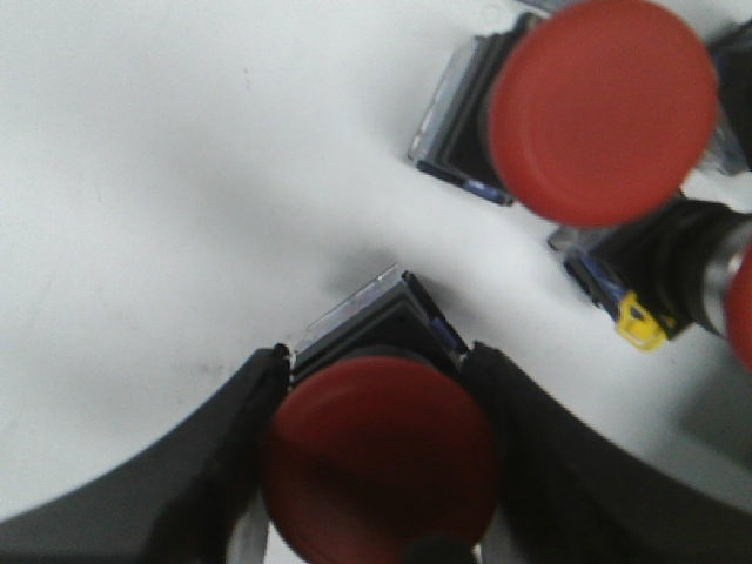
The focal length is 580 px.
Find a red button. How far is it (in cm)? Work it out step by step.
Position in the image: (604, 102)
Edge pixels: (489, 113), (716, 113)
Apparent size = 716 − 489 = 227 px
Physical size ≈ 3.8 cm
Distance from the camera = focal length × physical size / apparent size = 580 × 3.8 / 227 = 9.7 cm
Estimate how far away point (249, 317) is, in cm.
17.2
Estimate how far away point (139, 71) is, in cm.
15.3
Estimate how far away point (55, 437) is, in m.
0.173
